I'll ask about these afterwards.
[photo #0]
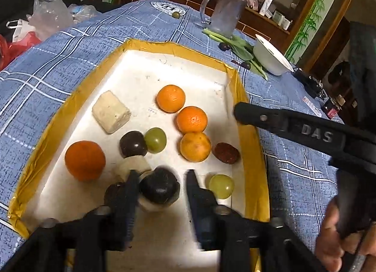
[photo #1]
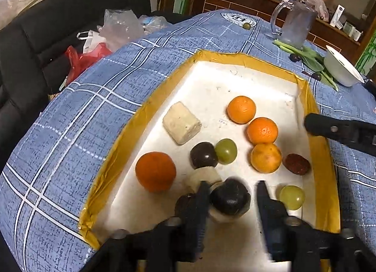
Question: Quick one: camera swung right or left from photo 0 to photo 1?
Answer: Left

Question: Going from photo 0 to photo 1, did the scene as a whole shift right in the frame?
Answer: Yes

